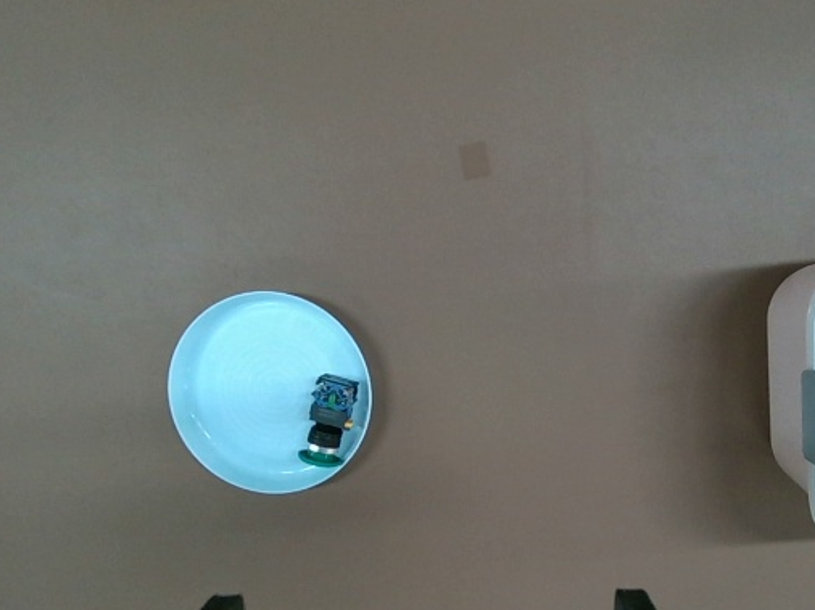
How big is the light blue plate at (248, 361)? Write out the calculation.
Actual size ~ 18.5 cm
Opposite edges: (168, 392), (371, 392)
Size in pixels = 371 - 168 = 203 px
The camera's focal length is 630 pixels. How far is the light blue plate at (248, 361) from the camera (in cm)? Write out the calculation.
Depth = focal length * actual size / size in pixels = 630 * 18.5 / 203 = 57.4 cm
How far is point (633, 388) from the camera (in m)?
0.563
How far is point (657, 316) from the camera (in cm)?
55.3
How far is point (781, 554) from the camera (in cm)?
58.0
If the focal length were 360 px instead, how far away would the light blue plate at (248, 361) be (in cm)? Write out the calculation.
Depth = focal length * actual size / size in pixels = 360 * 18.5 / 203 = 32.8 cm
